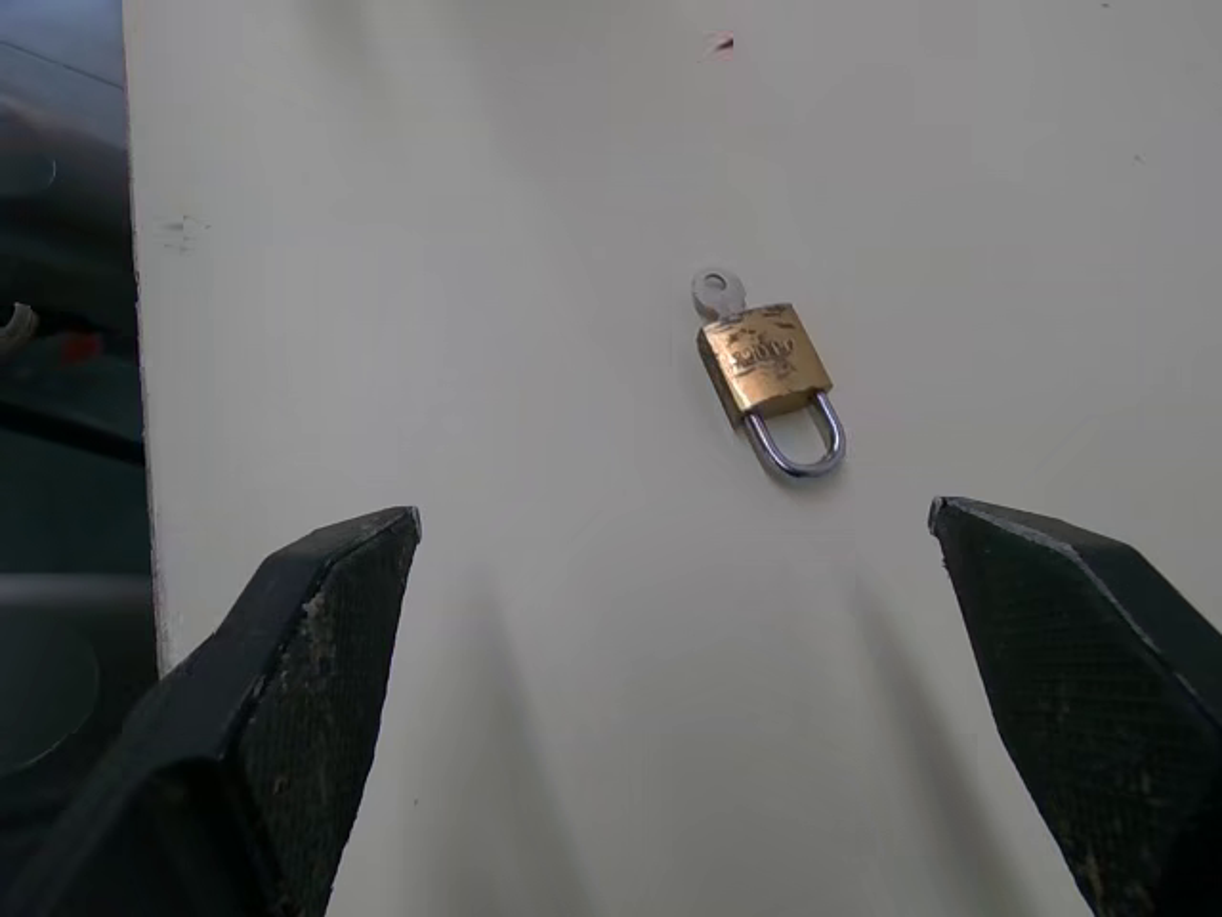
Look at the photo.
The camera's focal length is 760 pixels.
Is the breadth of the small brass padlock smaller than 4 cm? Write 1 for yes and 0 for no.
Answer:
1
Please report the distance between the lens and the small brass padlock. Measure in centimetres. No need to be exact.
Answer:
around 17 cm
